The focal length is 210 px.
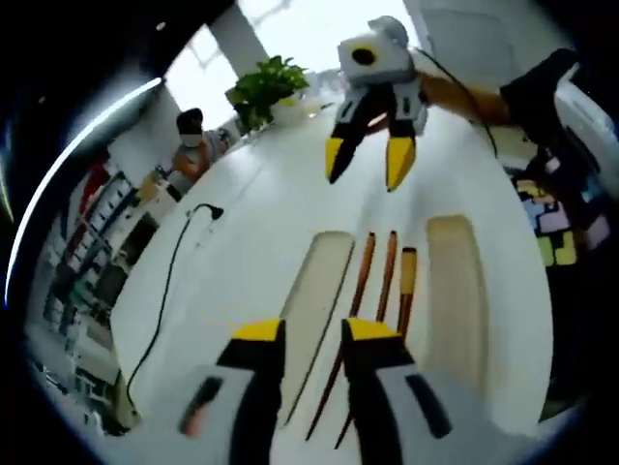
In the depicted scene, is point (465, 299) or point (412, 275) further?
point (412, 275)

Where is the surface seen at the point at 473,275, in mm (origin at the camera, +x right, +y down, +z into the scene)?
(152, 44, 147)

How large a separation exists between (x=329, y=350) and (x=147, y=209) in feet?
9.036

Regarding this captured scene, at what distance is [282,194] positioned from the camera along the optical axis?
0.401m

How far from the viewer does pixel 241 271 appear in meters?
0.294

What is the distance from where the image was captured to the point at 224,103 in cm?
250.5

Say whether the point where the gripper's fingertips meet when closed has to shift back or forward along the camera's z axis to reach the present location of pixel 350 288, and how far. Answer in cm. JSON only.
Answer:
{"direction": "forward", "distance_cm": 7.9}

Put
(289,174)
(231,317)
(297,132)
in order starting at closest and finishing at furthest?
(231,317)
(289,174)
(297,132)

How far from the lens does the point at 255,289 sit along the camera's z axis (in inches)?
10.14

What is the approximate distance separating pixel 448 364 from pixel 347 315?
109mm

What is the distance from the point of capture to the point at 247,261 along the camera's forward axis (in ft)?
1.003

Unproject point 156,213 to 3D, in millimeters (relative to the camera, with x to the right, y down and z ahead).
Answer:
(-2031, -210, 1989)

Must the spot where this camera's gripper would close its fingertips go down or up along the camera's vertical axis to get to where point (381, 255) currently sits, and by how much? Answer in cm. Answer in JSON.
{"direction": "up", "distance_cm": 2.3}

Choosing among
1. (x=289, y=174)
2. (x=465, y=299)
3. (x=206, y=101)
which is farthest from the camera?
(x=206, y=101)

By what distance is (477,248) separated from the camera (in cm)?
16.0

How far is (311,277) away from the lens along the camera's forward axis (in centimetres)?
23.4

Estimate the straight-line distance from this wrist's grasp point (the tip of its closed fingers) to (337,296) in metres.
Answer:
0.085

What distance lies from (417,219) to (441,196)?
2.13 inches

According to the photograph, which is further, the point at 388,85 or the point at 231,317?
the point at 231,317

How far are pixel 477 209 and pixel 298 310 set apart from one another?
0.803 ft

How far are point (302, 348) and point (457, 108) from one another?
1.179 ft

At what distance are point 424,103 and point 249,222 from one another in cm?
35.2

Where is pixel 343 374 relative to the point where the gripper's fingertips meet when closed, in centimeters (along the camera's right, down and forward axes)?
(2.8, 7.7, 2.0)

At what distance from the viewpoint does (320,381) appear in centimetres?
14.7

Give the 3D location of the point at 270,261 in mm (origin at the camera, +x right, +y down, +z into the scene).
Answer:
(-64, 44, 283)

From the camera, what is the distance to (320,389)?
140mm

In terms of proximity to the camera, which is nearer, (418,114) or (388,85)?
(418,114)
